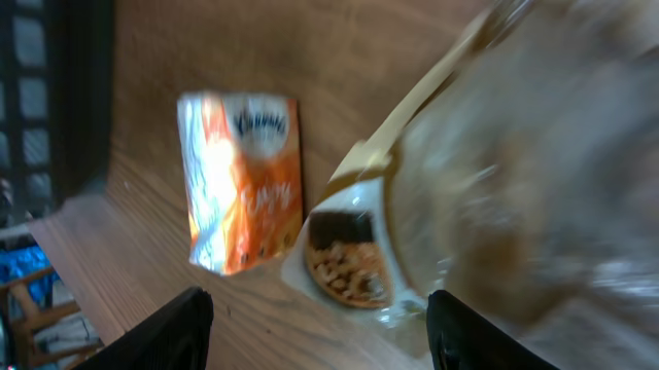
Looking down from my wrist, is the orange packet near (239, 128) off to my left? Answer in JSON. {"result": true}
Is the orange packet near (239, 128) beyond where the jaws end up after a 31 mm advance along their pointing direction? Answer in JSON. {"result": true}
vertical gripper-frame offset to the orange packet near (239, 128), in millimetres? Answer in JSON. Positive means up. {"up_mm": 36}
